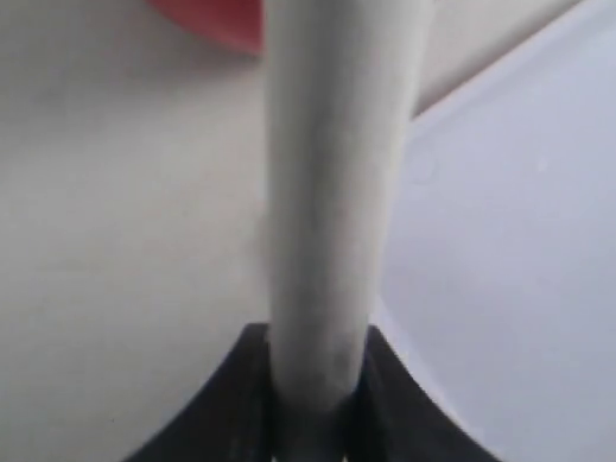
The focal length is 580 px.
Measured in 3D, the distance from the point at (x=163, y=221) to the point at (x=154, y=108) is 4.4 cm.
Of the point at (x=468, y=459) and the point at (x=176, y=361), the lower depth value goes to the point at (x=468, y=459).
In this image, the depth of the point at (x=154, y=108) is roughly 22.3 cm.
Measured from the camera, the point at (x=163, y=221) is 23.1 cm away.
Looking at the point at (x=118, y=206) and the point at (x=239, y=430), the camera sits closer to the point at (x=239, y=430).
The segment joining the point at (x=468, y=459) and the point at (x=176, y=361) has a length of 18.6 cm.
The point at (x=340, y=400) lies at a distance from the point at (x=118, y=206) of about 16.3 cm.
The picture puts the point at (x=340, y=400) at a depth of 8.8 cm.
